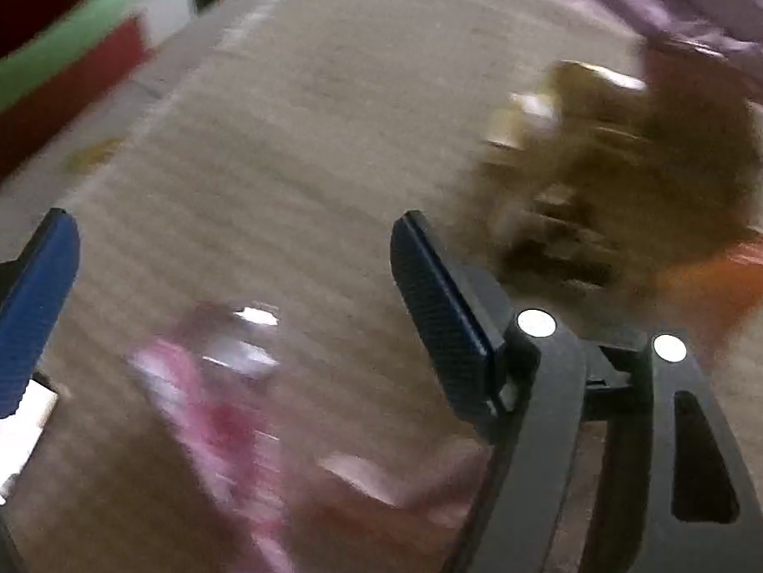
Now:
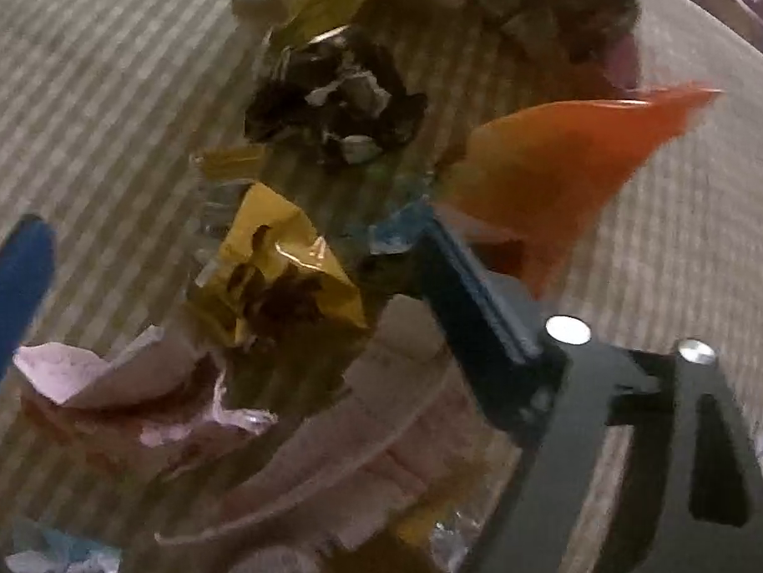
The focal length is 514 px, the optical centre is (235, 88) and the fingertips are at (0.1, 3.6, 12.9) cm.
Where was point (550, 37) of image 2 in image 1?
[703, 187]
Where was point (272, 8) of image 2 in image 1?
[512, 173]
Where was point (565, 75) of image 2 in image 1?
[713, 218]
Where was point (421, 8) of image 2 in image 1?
[613, 166]
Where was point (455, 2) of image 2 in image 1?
[639, 161]
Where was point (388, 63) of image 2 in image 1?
[593, 216]
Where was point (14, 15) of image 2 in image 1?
[259, 153]
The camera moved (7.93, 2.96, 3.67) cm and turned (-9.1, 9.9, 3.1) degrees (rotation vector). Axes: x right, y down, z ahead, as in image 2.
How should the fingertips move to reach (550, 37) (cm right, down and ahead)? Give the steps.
In image 1: (703, 187)
Lens distortion: too large to triangulate
Estimated depth ≈ 18.3 cm
Right of the camera ≈ 13.1 cm
Down from the camera ≈ -2.1 cm
Offset = (right, down, depth) - fingertips = (13.1, -2.1, 18.3) - (0.1, 3.6, 12.9) = (13.0, -5.7, 5.4) cm
Between the fingers? no
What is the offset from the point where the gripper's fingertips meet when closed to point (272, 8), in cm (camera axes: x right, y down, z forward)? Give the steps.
In image 1: (512, 173)
Lens distortion: too large to triangulate
Estimated depth ≈ 19.3 cm
Right of the camera = (x - centre x) × depth / focal length = (272 - 235) × 19.3 / 514 = 1.4 cm
Down from the camera = (y - centre y) × depth / focal length = (8 - 88) × 19.3 / 514 = -3.0 cm
Offset = (right, down, depth) - fingertips = (1.4, -3.0, 19.3) - (0.1, 3.6, 12.9) = (1.3, -6.6, 6.4) cm
Between the fingers? no
